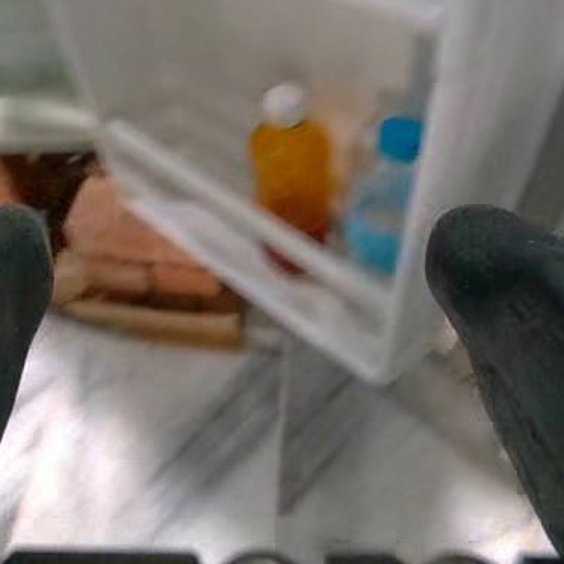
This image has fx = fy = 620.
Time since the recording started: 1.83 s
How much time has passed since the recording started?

1.83 seconds

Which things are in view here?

In view are two dark gripper fingers, a white door with a shelf, bottles, reddish-brown blocks and a marble-look floor.

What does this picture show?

A blurry view between two dark gripper fingers shows an open white door with bottles on its shelf, above a pale marble-look floor with reddish-brown blocks on it.

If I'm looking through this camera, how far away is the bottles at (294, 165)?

18.6 inches

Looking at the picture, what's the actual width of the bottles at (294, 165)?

2.3 inches

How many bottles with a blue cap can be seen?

There is one bottle with a blue cap.

